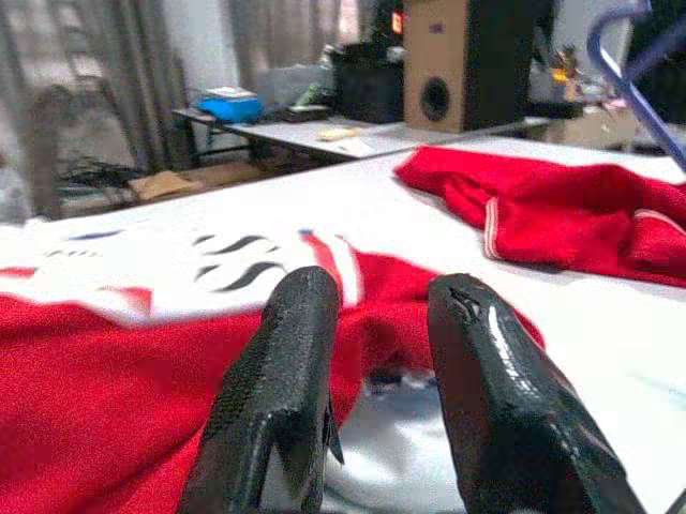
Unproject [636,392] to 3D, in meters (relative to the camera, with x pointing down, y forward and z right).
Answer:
(0.085, 0.270, 0.181)

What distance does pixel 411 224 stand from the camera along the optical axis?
559 mm

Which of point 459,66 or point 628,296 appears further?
point 459,66

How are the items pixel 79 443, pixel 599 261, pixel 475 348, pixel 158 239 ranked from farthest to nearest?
pixel 599 261, pixel 158 239, pixel 79 443, pixel 475 348

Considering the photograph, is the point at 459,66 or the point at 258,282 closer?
the point at 258,282

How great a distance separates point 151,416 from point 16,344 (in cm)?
4.2

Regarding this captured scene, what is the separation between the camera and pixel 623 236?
42.9 cm

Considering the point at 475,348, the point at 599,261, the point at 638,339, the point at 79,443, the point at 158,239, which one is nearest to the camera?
the point at 475,348

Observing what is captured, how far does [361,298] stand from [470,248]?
324mm

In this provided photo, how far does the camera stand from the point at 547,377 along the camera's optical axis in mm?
62

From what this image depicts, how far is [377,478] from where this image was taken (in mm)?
202

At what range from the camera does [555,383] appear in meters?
0.061

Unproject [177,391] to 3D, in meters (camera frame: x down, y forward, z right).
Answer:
(0.040, 0.128, -0.050)

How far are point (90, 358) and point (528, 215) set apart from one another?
437mm

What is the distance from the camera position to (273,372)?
0.205ft

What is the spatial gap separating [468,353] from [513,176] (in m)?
0.583

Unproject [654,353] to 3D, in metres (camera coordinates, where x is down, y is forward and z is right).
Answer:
(0.068, 0.303, 0.215)

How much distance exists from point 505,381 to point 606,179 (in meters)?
0.460

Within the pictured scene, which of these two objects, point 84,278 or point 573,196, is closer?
point 84,278

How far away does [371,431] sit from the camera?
0.207 metres

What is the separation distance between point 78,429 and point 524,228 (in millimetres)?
430

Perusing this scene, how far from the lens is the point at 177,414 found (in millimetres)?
125

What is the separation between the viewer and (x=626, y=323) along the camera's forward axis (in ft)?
1.108
